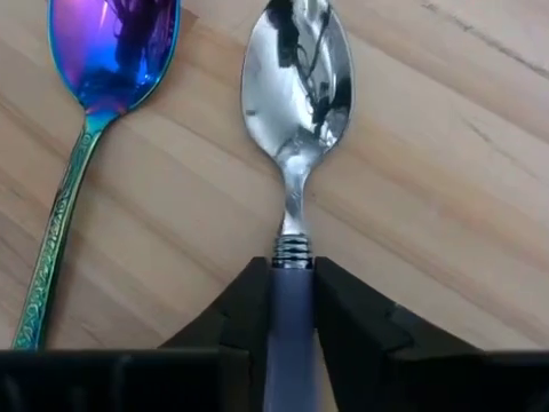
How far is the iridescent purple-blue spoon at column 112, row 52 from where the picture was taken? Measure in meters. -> Estimated at 0.107 m.
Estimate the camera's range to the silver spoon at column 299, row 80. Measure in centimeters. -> 10.5 cm or so.
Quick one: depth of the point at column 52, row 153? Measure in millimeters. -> It's 113 mm away.
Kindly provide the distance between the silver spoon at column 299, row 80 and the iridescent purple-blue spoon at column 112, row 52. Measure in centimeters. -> About 5.5 cm, straight-line.
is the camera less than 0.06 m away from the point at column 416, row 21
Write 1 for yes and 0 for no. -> 0
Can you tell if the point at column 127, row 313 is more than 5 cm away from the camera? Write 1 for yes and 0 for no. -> 1
